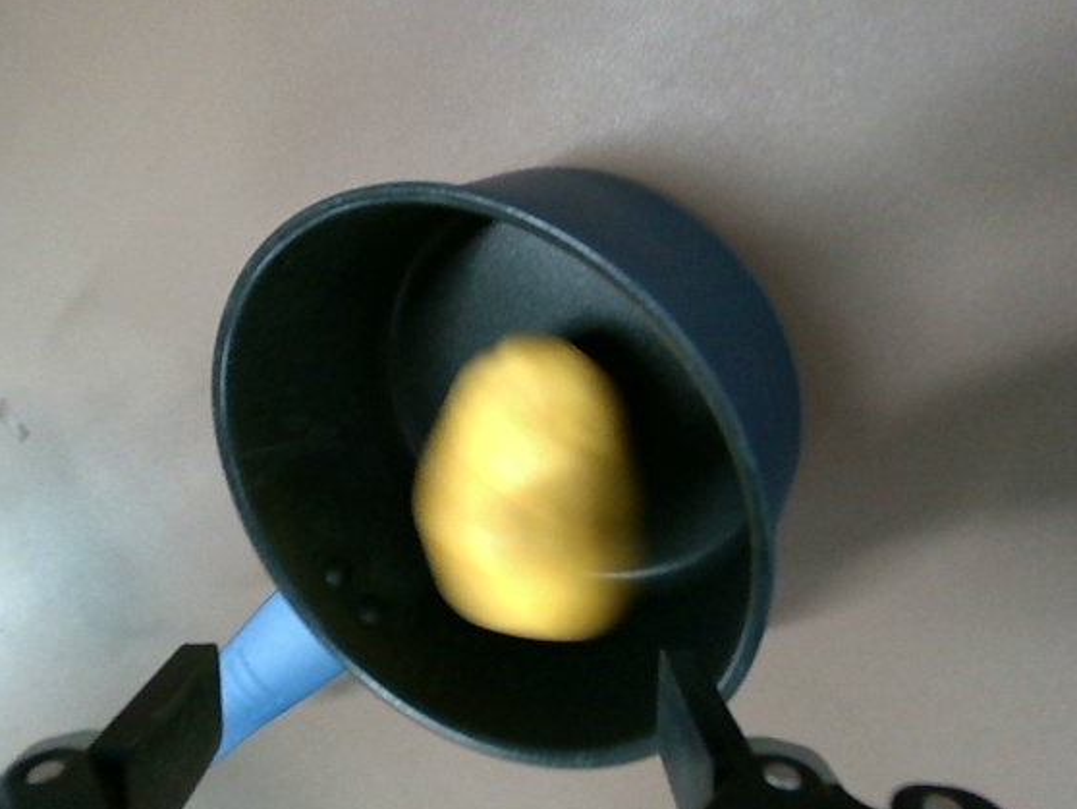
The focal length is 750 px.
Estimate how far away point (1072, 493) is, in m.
0.20
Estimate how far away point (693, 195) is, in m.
0.23
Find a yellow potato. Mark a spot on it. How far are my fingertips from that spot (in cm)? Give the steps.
Where the fingertips would meet: at (445, 665), depth ≈ 16.4 cm
Yellow potato: at (525, 504), depth ≈ 21.9 cm
Ahead = object depth − fingertip depth = 21.9 − 16.4 = 5.5 cm
Right of the fingertips ≈ 2.0 cm
Down from the fingertips ≈ -2.7 cm
Distance = √(ahead² + right² + down²) = √(5.5² + 2.0² + (-2.7)²) = 6.4 cm
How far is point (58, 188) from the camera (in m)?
0.38
